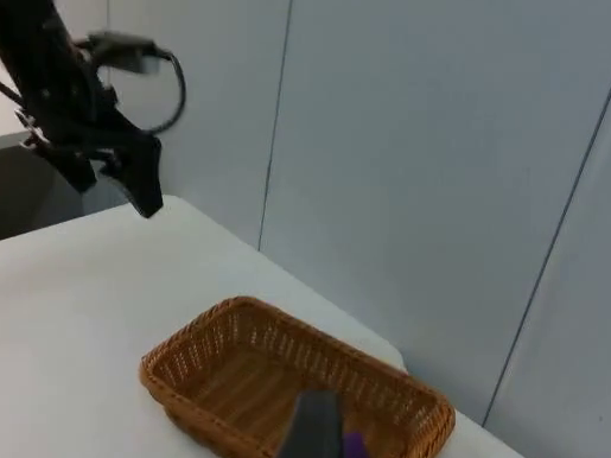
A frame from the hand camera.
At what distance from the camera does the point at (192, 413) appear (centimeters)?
Close to 69.1 centimeters.
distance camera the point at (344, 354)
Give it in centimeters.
It's roughly 81.4 centimeters from the lens.
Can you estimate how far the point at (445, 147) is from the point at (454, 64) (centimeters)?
About 9.0 centimeters.
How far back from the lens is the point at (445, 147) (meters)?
Estimated at 0.801 meters.
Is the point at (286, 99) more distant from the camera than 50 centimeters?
Yes
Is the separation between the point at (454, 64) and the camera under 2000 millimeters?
Yes
